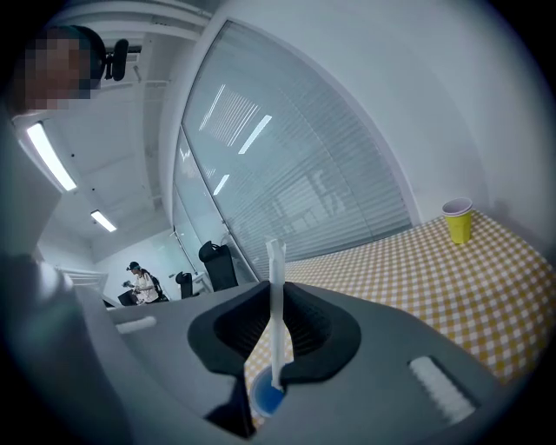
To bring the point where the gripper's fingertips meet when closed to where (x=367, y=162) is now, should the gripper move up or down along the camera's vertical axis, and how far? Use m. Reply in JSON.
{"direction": "up", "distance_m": 0.236}

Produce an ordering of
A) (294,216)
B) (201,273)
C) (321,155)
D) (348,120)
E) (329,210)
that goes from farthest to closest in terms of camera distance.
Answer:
1. (201,273)
2. (294,216)
3. (329,210)
4. (321,155)
5. (348,120)

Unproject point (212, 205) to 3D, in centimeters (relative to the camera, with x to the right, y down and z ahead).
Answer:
(-58.2, -12.2, 109.2)

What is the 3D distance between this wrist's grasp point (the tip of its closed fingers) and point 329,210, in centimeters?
45.8

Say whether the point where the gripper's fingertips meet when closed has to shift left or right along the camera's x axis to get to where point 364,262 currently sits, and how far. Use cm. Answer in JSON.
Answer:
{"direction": "right", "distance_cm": 25.8}

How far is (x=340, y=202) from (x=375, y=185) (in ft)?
0.451

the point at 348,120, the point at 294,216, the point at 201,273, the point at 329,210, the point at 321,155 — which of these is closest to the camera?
the point at 348,120

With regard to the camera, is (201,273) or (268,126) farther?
(201,273)

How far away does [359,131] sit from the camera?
1.100 feet

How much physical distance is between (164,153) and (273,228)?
2526 millimetres

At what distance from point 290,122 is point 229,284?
128.2cm

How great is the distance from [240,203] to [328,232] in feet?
1.888

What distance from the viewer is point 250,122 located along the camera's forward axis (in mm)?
562

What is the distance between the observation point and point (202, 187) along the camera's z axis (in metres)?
1.108

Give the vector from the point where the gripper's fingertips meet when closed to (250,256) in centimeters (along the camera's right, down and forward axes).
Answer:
(-20.8, 24.3, 89.6)

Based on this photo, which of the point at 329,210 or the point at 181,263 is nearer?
the point at 329,210

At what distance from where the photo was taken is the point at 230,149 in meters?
0.715

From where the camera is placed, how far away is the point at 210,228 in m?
1.298

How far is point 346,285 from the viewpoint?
0.962 ft

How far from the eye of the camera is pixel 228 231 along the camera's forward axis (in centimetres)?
104.5

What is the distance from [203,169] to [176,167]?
100.4cm

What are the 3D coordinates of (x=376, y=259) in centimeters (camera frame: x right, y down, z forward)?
(27.3, 11.1, 30.6)

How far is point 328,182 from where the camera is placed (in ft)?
1.529

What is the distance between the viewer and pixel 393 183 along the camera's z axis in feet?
1.078

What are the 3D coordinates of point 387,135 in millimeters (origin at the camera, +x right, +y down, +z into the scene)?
(312, -241, 272)

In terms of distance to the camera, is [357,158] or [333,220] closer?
[357,158]

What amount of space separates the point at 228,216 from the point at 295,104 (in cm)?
84.6
